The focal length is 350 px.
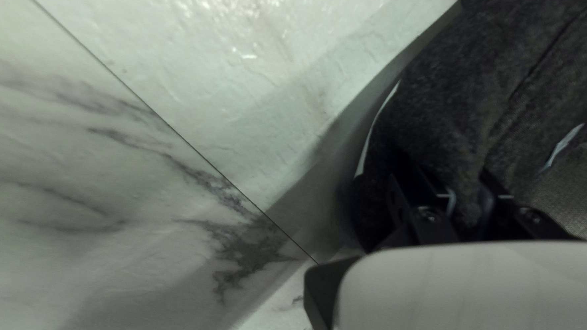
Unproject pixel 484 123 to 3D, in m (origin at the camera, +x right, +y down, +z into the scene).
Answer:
(0.077, -0.017, 0.142)

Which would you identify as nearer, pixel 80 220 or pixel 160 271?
pixel 80 220

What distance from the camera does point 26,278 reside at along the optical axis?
11.7 centimetres

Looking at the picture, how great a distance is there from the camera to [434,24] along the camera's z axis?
0.582ft

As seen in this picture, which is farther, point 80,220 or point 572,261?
point 80,220

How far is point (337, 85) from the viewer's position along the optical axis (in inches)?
6.24

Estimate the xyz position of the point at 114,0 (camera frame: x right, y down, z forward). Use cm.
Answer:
(-4.6, -4.2, 8.9)

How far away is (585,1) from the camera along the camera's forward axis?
0.504 ft

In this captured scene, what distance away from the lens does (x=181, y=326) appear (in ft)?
0.61

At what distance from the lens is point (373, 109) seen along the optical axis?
18.6cm

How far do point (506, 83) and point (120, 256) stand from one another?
172 mm

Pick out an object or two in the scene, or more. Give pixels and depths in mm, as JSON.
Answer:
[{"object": "sweatshirt", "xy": [448, 104], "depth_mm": 146}]

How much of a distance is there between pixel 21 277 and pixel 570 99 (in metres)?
0.24

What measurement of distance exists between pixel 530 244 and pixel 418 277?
0.03 meters

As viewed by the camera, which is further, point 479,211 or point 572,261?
point 479,211

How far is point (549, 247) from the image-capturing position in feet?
0.26

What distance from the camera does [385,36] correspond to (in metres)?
0.16
